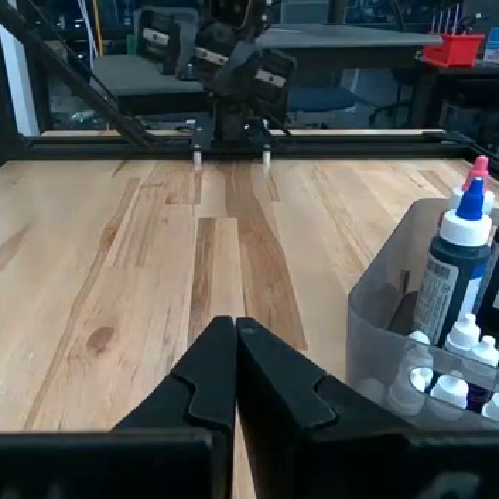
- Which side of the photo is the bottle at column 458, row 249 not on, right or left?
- left
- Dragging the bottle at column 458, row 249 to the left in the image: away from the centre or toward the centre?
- toward the centre
